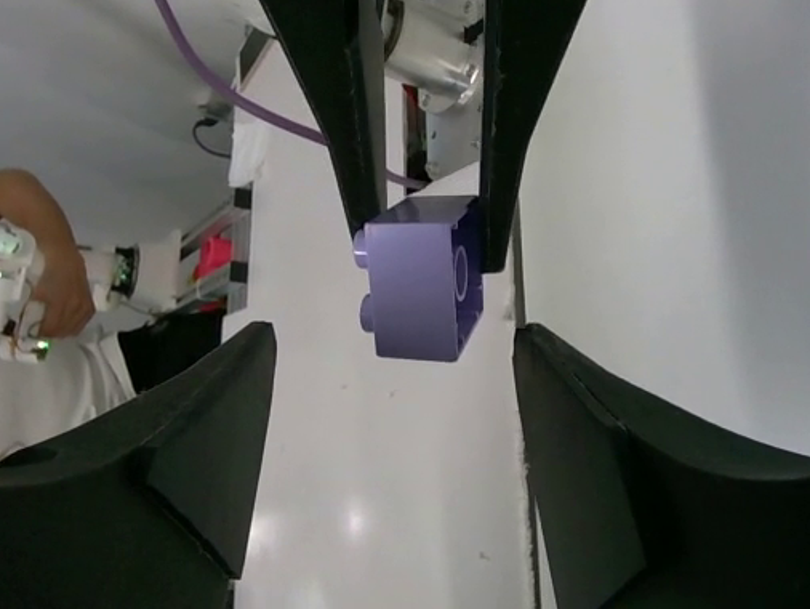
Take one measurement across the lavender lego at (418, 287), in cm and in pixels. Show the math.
Physical size ≈ 3.8 cm
Edges: (414, 199), (423, 359)
Apparent size = sqrt((423 - 414)^2 + (359 - 199)^2) = 160 px
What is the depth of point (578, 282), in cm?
40.0
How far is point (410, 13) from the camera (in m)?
0.474
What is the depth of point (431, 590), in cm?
46.7
